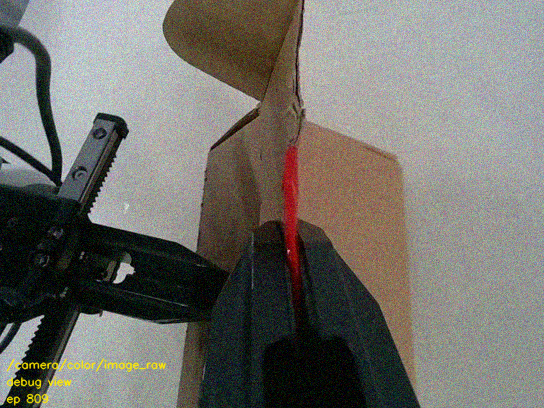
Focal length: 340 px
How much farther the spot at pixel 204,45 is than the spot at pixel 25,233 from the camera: 2.4cm.
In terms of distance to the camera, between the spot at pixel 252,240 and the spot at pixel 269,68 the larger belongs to the spot at pixel 269,68.
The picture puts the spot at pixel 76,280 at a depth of 12.3cm.
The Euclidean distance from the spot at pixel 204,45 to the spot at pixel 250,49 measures 2.2cm.
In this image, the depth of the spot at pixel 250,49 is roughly 12.7cm.
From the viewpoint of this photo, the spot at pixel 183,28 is 13.4cm away.
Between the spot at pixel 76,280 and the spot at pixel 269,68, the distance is 10.8cm.
